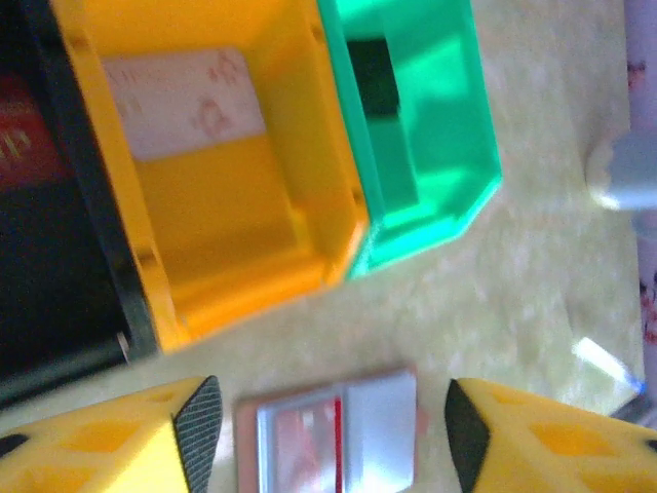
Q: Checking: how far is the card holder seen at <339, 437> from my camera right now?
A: 30.3cm
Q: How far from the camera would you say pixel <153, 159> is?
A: 23.9cm
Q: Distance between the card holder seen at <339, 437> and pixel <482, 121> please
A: 25.2cm
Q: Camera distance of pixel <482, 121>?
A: 27.9cm
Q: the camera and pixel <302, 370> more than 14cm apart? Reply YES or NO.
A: YES
